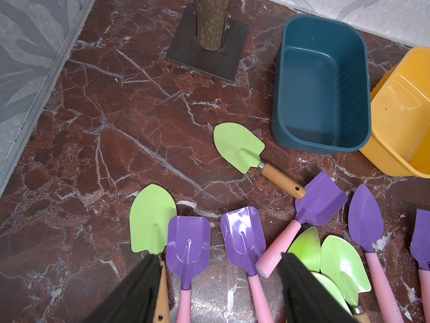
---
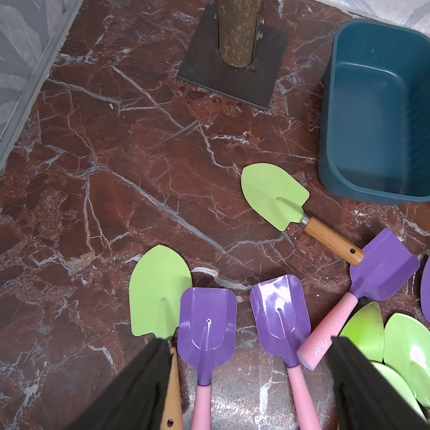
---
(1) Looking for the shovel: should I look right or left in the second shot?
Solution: right
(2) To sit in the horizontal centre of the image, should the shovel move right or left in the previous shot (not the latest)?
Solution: left
